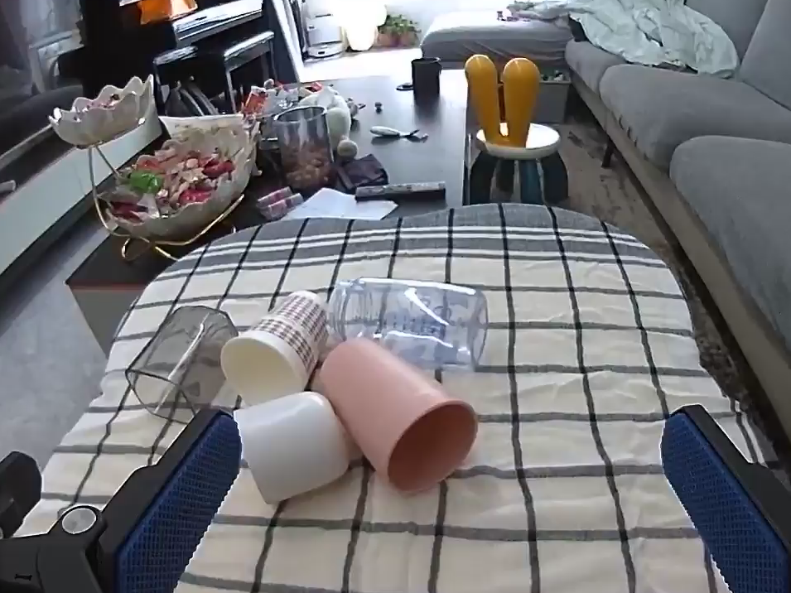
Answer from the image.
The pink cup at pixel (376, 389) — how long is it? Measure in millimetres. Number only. 117
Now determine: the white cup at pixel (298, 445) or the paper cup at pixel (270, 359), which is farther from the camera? paper cup
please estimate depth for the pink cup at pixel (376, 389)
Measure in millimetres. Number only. 317
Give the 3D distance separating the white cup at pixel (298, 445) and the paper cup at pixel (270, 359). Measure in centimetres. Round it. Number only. 8
